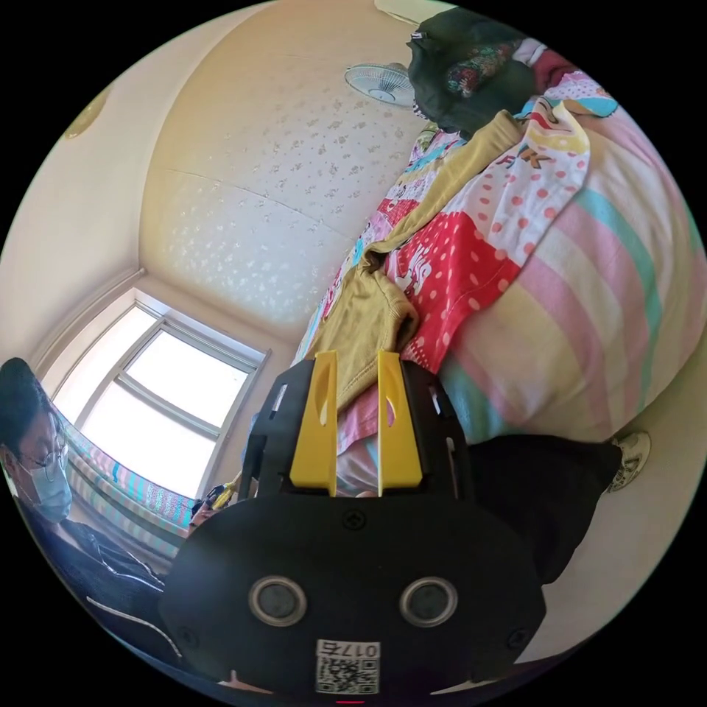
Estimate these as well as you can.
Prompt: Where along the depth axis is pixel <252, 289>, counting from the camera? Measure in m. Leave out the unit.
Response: 1.82

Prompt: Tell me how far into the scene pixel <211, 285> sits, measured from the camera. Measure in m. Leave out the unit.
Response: 1.81

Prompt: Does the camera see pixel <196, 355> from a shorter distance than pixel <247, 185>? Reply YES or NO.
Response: NO.

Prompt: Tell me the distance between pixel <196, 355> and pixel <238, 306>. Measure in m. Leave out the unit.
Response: 0.68

